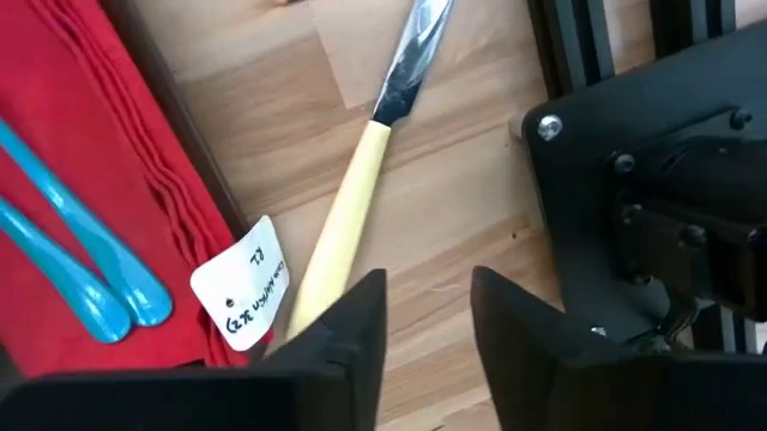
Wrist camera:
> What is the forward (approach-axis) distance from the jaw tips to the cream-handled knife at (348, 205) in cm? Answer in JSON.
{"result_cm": 6.1}
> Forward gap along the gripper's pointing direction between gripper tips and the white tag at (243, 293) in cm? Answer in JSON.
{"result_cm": 2.4}
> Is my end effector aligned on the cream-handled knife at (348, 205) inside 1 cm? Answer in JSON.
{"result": false}
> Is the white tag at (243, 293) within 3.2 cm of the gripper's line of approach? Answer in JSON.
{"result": false}
